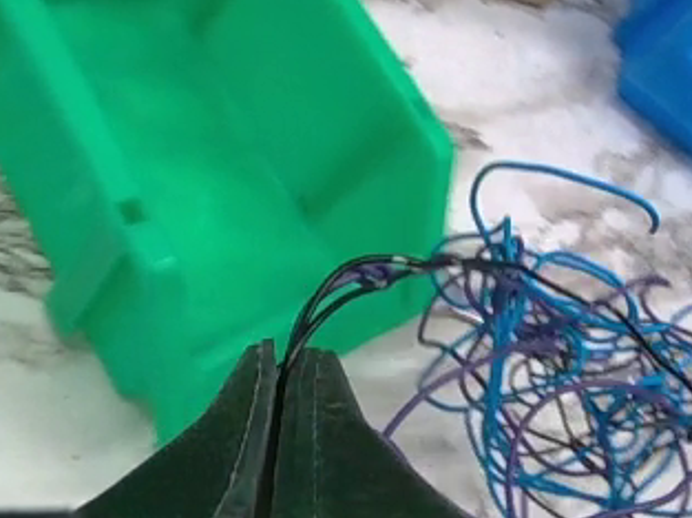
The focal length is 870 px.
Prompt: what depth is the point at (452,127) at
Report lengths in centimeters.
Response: About 41.6 cm

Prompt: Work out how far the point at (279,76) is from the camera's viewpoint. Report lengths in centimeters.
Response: About 31.9 cm

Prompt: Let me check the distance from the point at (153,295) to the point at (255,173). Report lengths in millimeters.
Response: About 128 mm

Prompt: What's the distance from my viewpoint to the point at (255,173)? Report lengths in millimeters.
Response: About 335 mm

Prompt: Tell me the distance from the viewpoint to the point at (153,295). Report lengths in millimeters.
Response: About 215 mm

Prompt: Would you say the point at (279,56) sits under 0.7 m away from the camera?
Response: Yes

